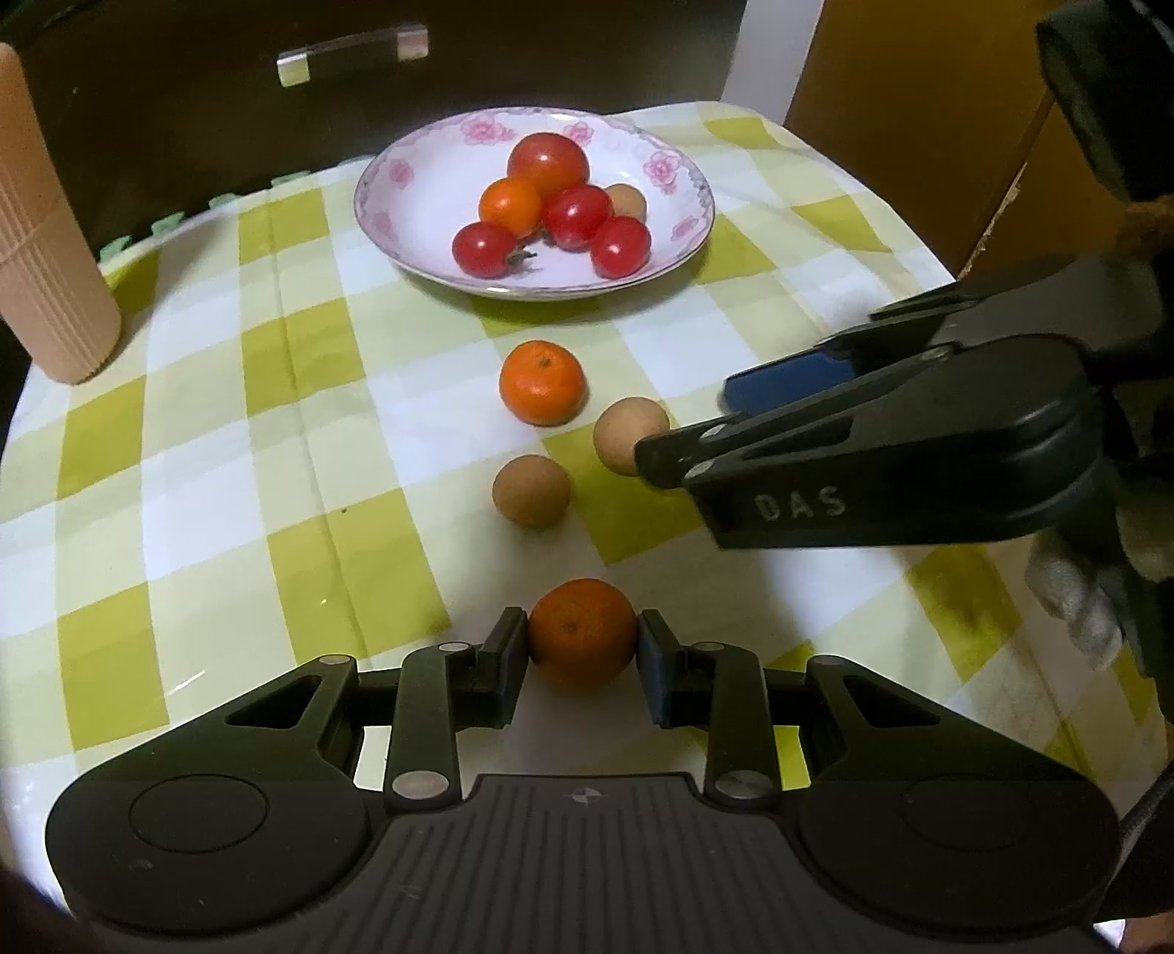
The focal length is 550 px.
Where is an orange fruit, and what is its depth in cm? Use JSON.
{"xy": [580, 634], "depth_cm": 13.9}
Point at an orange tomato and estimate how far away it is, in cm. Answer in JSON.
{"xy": [511, 203], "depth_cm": 23.2}
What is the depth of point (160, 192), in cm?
23.6
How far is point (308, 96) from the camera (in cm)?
23.9
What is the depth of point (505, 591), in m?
0.182
